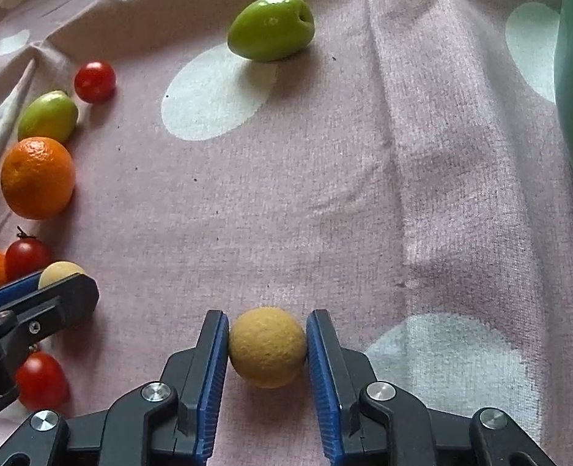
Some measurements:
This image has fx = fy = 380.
What's the distance to the yellow-tan round fruit at 267,348 from the camera position?
[1] 10.8 centimeters
[2] 18.3 centimeters
[3] 6.4 centimeters
[4] 30.9 centimeters
Answer: [1] 10.8 centimeters
What's the depth to point 260,336?
[1] 11.0 centimeters
[2] 5.8 centimeters
[3] 20.7 centimeters
Answer: [1] 11.0 centimeters
Which object, point 325,71 or point 260,274, has more distance to the camera?
[1] point 260,274
[2] point 325,71
Answer: [2] point 325,71
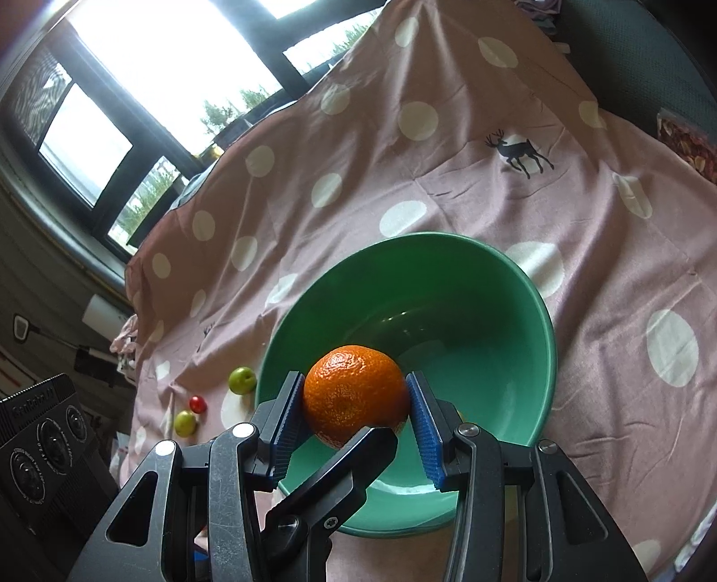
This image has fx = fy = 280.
What's the distance to the red tomato at 198,404 from the camera position?
[1] 18.3 centimeters
[2] 35.3 centimeters
Answer: [2] 35.3 centimeters
What's the depth to point 492,441?
[1] 6.8 centimeters
[2] 3.3 centimeters
[3] 1.6 centimeters
Answer: [1] 6.8 centimeters
Which object, point 269,96 or the green bowl at 533,314, has more distance to the camera?
[1] the green bowl at 533,314
[2] point 269,96
Answer: [2] point 269,96
